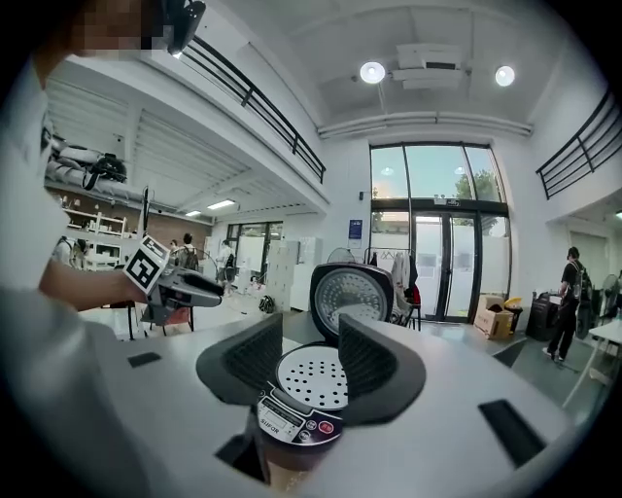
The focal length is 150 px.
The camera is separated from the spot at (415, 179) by 2955mm.
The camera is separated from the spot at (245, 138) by 1460mm.
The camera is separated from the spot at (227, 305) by 3297mm.
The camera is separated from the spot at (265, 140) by 1638mm.
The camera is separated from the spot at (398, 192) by 3096mm.
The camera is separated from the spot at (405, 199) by 2986mm.
